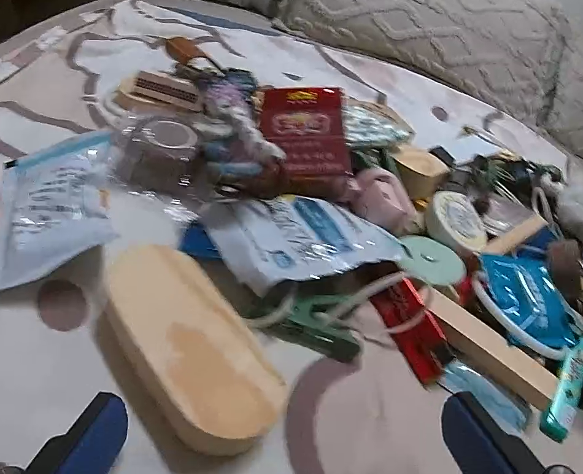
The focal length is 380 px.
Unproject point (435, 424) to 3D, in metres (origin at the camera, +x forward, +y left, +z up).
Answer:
(0.146, -0.066, -0.082)

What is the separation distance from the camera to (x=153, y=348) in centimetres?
11.1

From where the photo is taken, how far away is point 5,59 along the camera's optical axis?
9.16 inches

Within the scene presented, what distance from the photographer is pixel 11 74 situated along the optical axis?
0.23 metres

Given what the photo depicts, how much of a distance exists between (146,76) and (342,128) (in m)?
0.14

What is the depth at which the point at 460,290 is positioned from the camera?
0.686 feet

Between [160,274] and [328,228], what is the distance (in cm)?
8.6

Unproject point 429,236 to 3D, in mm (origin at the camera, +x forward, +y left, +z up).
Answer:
(245, -94, 2)

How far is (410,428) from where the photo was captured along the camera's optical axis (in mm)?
140

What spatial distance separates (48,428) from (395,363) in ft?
0.49

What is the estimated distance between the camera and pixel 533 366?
0.521 ft

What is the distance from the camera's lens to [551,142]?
771mm

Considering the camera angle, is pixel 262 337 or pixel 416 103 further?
pixel 416 103

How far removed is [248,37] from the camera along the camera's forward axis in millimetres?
445

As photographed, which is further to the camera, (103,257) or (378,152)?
(378,152)

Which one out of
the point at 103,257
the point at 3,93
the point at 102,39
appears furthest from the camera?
the point at 102,39

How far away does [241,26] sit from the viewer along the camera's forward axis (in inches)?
19.10

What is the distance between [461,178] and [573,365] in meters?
0.19

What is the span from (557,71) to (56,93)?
1047mm

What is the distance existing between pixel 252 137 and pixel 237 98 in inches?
1.48

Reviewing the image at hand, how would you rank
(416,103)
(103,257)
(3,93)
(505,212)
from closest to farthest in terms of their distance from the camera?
1. (103,257)
2. (3,93)
3. (505,212)
4. (416,103)

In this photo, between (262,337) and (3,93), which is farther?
(3,93)

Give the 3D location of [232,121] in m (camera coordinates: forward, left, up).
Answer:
(0.194, 0.031, 0.063)
